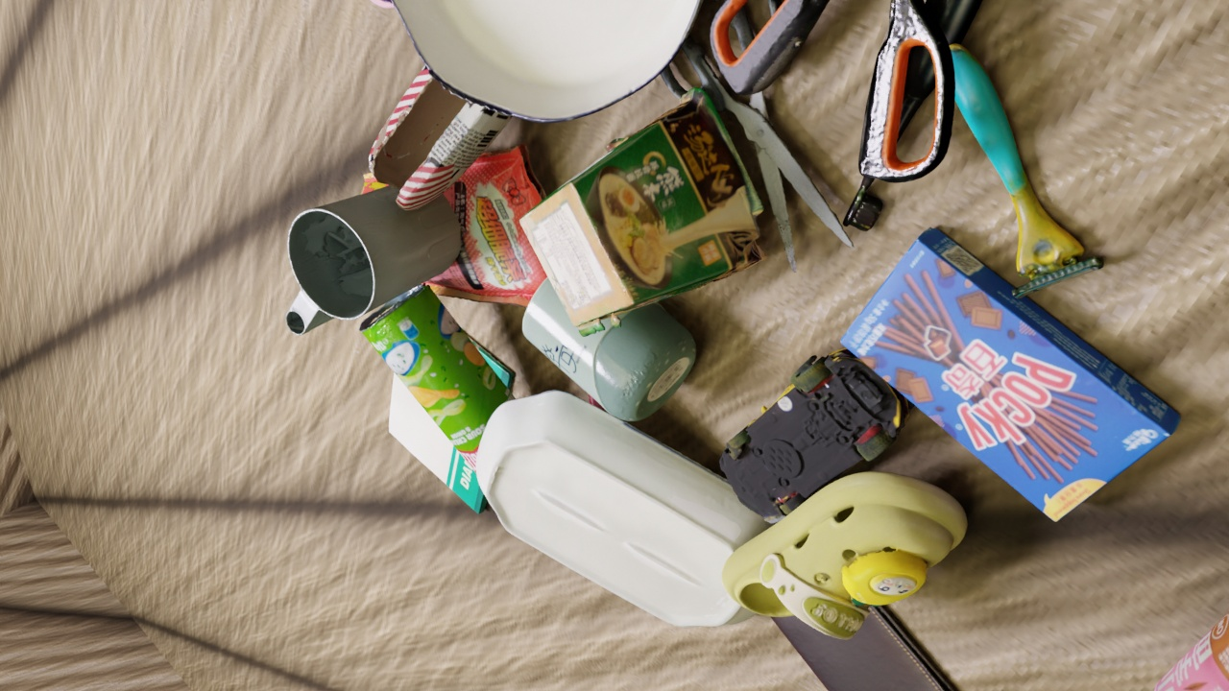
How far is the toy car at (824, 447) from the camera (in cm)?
58.0
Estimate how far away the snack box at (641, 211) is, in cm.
54.8
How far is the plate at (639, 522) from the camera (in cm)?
69.1
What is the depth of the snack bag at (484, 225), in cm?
72.5
